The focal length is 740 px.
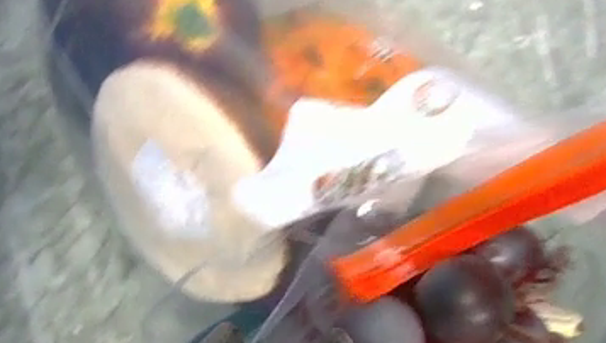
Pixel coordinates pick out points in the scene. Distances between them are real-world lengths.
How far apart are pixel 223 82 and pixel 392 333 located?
0.067m

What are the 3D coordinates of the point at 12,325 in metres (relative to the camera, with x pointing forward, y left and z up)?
(0.296, 0.119, -0.063)

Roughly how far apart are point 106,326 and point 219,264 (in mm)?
171

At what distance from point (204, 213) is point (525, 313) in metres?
0.072

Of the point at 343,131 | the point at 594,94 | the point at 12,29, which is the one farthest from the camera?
the point at 594,94

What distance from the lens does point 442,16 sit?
0.436 m

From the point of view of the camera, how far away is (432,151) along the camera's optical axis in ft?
0.488

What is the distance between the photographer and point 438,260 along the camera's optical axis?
0.459 ft

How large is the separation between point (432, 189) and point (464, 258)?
0.017m

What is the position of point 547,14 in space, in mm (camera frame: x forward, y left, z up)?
(478, -156, 99)

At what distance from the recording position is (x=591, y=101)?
0.483 m

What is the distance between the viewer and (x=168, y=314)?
32.6 cm

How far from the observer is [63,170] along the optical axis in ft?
1.048

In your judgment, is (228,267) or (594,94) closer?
(228,267)

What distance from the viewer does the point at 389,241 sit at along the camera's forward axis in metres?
0.144

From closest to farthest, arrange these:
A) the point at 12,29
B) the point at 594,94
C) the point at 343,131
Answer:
1. the point at 343,131
2. the point at 12,29
3. the point at 594,94

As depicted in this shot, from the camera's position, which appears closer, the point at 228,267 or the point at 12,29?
the point at 228,267

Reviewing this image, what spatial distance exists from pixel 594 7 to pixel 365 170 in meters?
0.410

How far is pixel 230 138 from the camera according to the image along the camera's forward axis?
159 mm

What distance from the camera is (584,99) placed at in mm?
479

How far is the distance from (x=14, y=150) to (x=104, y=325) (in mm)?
83

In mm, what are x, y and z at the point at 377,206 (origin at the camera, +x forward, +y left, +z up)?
(152, -15, -7)
